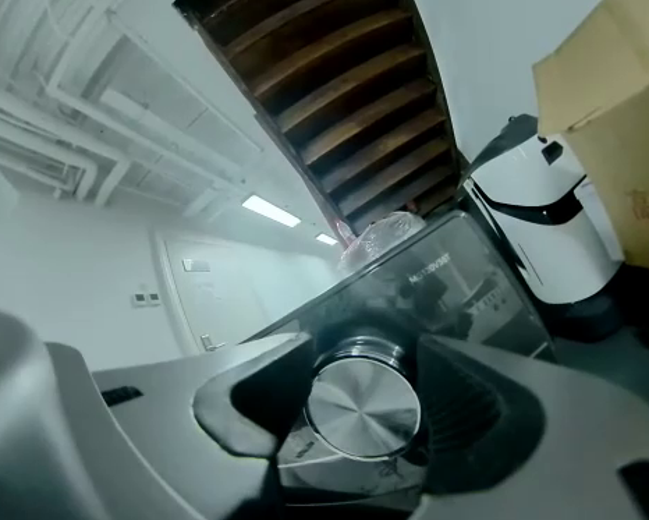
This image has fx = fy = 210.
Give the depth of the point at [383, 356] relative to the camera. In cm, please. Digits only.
10
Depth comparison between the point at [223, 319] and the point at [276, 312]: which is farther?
point at [276, 312]
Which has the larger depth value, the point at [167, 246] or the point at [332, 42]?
point at [167, 246]
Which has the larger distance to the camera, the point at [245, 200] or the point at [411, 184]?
point at [245, 200]
